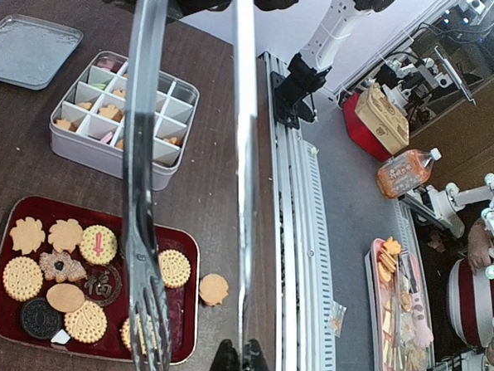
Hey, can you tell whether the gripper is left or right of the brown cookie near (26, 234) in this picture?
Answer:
Right
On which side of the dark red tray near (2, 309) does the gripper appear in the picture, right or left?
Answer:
Right
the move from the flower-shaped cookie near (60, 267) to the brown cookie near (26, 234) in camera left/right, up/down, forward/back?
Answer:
Left by 1.5 inches; up by 1.4 inches; back by 0.5 inches
